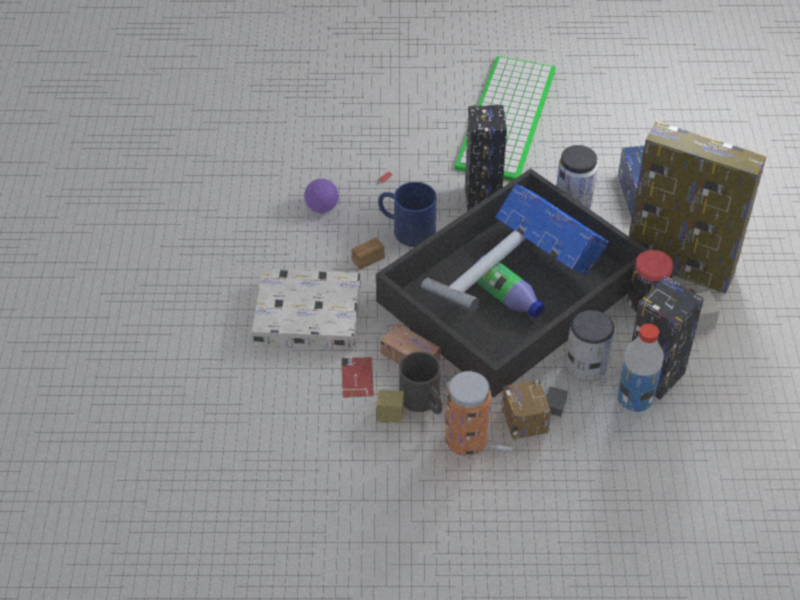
<question>Given 5.1 m, is the block at pixel x=556, y=400 nearer the camera than that? Write 1 for yes and 0 for no.</question>
<answer>1</answer>
<question>Given 2 m, is the jar at pixel x=648, y=275 nearer the camera than that? Write 1 for yes and 0 for no.</question>
<answer>0</answer>
<question>Given 1.5 m, is pixel x=478, y=209 nearer the camera than that? Write 1 for yes and 0 for no.</question>
<answer>0</answer>
<question>Given 4 m, is the bottle at pixel x=640, y=373 nearer the camera than that? Write 1 for yes and 0 for no.</question>
<answer>1</answer>
<question>Given 3.2 m, is pixel x=491, y=274 nearer the camera than that? Write 1 for yes and 0 for no.</question>
<answer>1</answer>
<question>Given 3.6 m, is pixel x=364, y=457 nearer the camera than that? Write 1 for yes and 0 for no.</question>
<answer>1</answer>
<question>In three-dimensional space, how far apart are the jar at pixel x=648, y=275 and the bottle at pixel x=640, y=373?</question>
<answer>Approximately 0.23 m</answer>
<question>Estimate how far from the lens pixel x=383, y=206 is.</question>
<answer>Approximately 2.59 m</answer>
